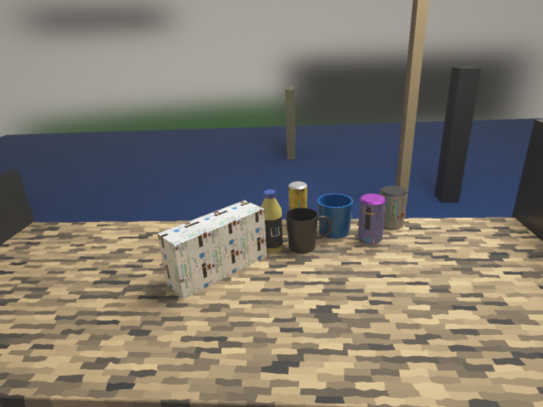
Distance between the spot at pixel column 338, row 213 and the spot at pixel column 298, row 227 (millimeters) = 132
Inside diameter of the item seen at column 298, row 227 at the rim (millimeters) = 80
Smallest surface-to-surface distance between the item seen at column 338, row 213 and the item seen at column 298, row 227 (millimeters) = 18
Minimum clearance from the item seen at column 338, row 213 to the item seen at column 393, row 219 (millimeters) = 86
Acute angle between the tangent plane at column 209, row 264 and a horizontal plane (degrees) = 90
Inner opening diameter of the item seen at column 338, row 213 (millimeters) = 90
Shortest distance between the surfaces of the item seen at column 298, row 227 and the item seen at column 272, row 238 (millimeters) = 10
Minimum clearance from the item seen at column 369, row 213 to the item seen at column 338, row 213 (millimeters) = 22
